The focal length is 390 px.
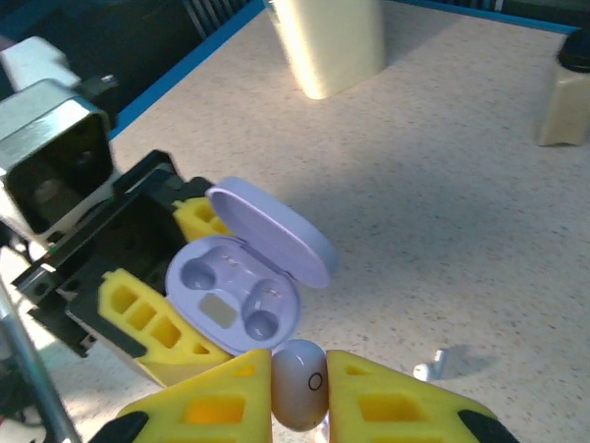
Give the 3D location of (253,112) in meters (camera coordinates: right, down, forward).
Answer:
(-0.060, -0.159, 0.564)

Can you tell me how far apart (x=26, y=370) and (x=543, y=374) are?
0.518 m

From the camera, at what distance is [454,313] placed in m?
0.336

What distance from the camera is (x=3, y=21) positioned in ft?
1.719

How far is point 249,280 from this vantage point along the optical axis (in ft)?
0.518

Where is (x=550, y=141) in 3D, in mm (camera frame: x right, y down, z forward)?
(260, -81, 389)

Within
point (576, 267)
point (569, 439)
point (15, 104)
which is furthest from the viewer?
point (576, 267)

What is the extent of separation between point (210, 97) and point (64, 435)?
0.486m

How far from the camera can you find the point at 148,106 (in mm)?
664

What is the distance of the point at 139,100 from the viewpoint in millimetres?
683

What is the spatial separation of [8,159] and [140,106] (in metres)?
0.614

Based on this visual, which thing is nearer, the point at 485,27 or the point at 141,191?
the point at 141,191

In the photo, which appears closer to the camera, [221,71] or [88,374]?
[88,374]

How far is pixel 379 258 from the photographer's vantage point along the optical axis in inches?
15.10

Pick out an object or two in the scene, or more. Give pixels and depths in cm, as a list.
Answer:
- tiny pale lilac plastic earbud [298,381]: 8.5 cm

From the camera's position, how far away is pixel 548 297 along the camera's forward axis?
32.1 centimetres

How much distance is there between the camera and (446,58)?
1.674ft

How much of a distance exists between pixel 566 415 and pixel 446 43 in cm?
45.9
